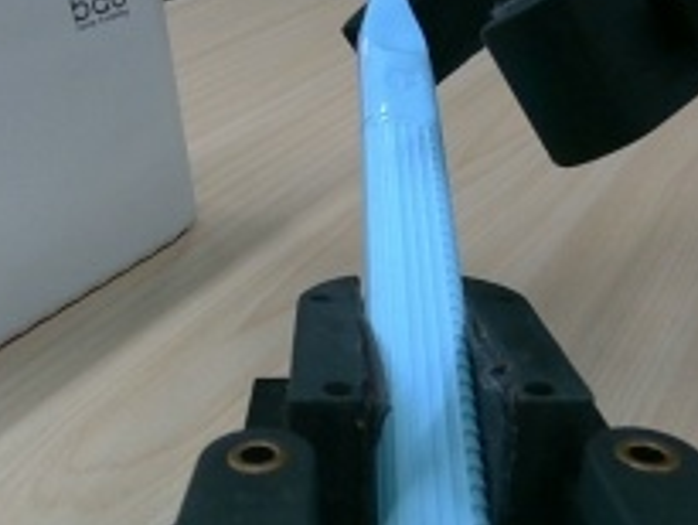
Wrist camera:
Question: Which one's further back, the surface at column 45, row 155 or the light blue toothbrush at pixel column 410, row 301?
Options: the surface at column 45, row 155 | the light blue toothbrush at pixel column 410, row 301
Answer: the surface at column 45, row 155

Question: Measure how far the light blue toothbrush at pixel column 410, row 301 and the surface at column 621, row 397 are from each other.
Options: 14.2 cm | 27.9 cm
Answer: 14.2 cm

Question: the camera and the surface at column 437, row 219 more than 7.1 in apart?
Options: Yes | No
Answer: No

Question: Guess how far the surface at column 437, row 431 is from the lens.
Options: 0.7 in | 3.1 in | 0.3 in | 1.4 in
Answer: 3.1 in

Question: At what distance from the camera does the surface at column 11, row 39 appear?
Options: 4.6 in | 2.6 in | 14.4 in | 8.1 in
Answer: 8.1 in

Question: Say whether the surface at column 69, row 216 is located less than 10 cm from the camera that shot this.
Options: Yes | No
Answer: No

